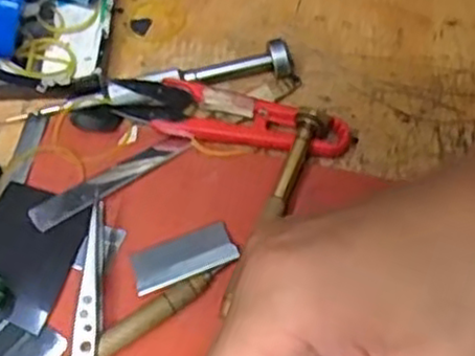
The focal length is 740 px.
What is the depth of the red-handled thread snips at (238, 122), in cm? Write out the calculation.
Opposite edges: (154, 117), (347, 151)
Physical span: about 8.4 cm
Span in the image = sqrt((347 - 154)^2 + (151 - 117)^2) = 196 px
Depth = focal length * physical span / span in the image = 740 * 8.4 / 196 = 31.7 cm
